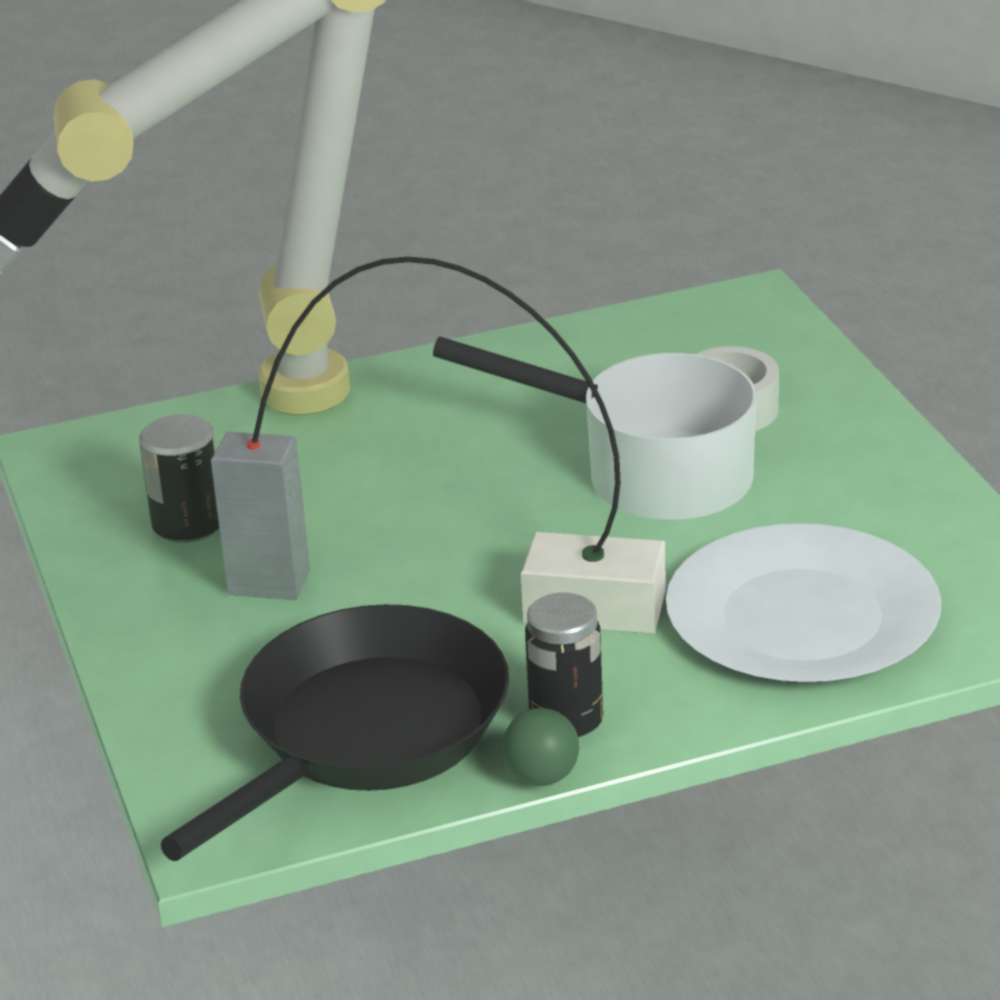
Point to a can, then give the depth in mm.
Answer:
[180,477], 2555 mm

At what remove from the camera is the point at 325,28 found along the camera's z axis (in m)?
2.595

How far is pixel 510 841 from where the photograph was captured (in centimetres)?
347.7

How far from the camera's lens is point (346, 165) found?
105.70 inches

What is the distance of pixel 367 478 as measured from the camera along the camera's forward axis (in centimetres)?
268.5

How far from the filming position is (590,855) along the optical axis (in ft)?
11.304

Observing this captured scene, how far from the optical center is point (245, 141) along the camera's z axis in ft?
17.582

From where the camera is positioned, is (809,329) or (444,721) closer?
(444,721)

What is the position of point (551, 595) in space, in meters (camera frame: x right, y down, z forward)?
(0.045, 0.084, 2.286)

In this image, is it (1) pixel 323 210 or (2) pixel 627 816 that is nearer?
(1) pixel 323 210

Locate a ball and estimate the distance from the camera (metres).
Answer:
[540, 747], 2.214 metres

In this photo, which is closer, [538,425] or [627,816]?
[538,425]

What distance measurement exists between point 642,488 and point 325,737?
45.3 cm

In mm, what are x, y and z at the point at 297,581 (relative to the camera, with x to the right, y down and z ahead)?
(-194, 78, 2503)

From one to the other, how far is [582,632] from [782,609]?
0.282 meters

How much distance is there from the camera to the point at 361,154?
528.1 centimetres

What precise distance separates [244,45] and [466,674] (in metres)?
0.667

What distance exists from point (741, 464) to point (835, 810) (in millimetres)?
1030

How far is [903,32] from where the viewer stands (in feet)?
17.619
